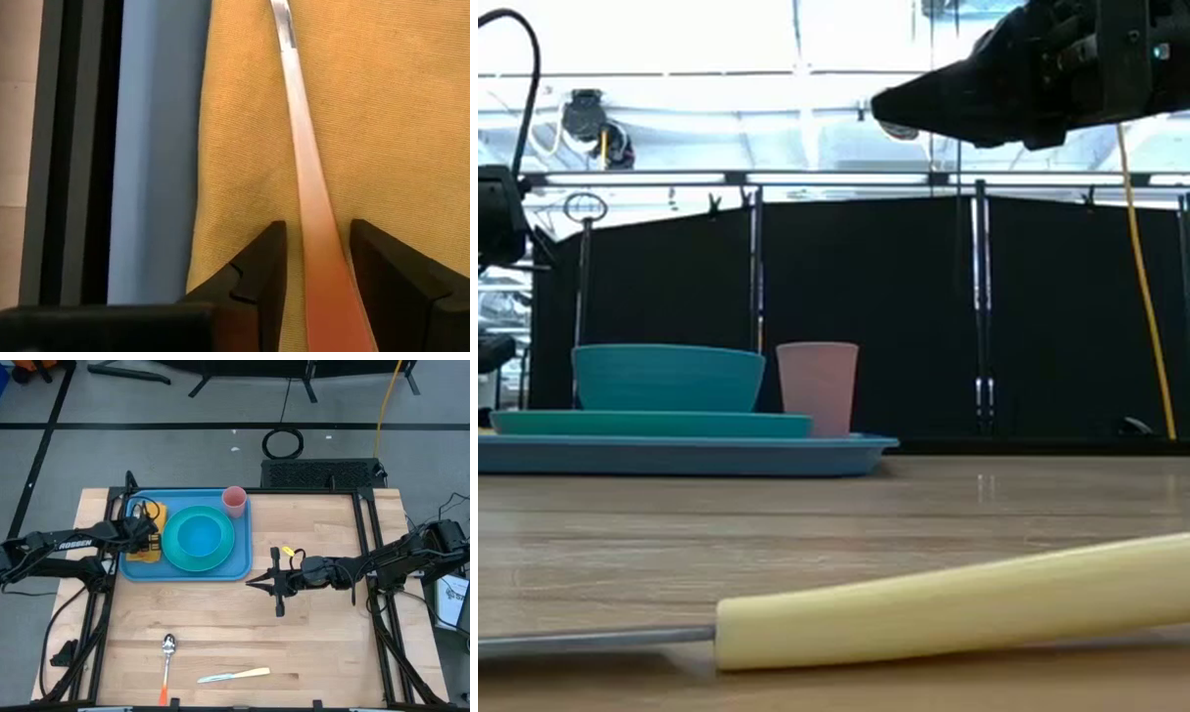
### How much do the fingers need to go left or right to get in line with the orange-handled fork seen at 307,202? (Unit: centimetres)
0.3 left

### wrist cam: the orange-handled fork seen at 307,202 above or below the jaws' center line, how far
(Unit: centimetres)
1.4 up

